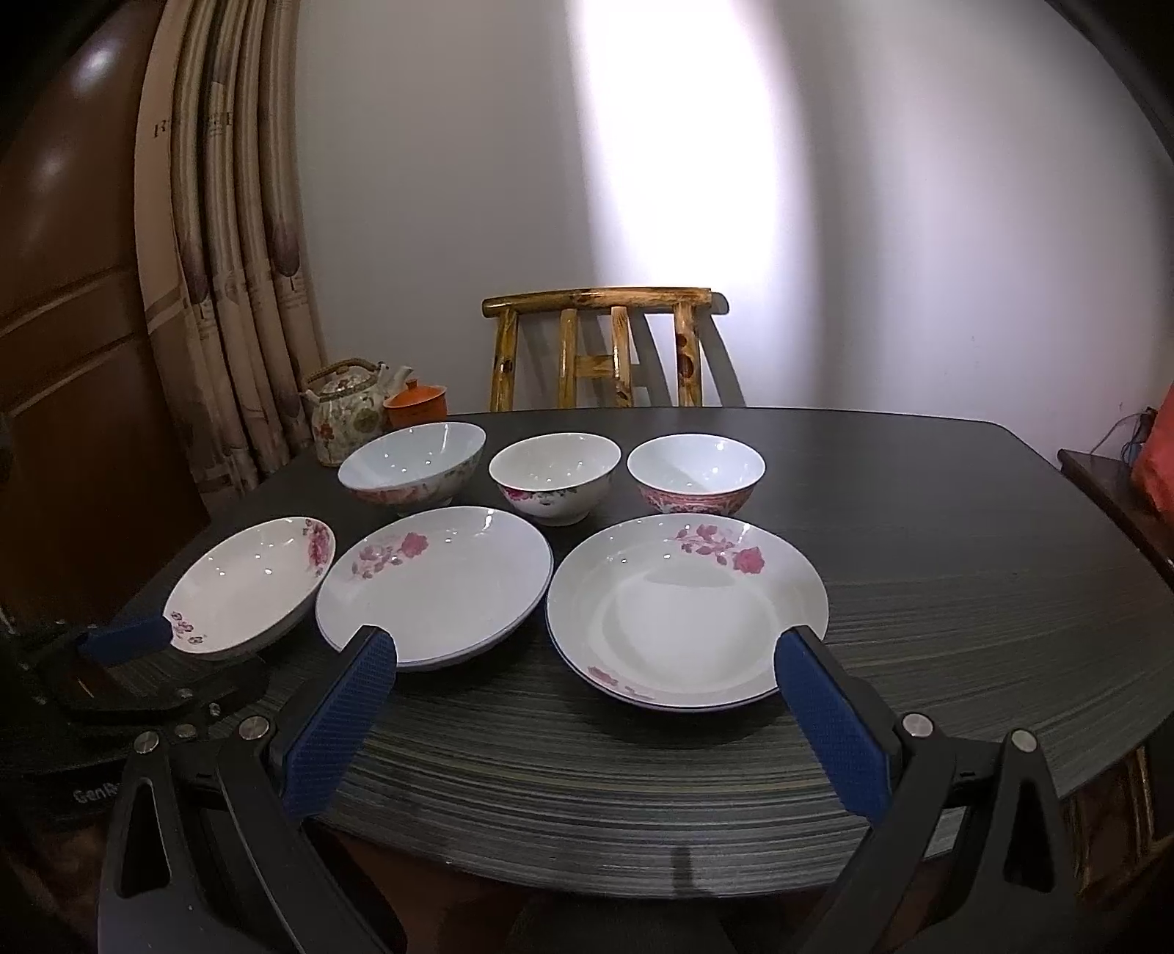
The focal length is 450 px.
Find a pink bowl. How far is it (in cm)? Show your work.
Location: (695, 470)
Opposite edges: (628, 471), (762, 476)
Apparent span = sqrt((762 - 628)^2 + (476 - 471)^2) = 134 px
Actual span: about 10.8 cm
Depth = focal length * actual span / apparent span = 450 * 10.8 / 134 = 36.3 cm
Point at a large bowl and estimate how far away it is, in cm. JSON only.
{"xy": [412, 463], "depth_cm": 45.2}
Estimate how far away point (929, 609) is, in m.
0.241
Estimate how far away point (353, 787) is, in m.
0.178
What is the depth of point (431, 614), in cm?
29.4
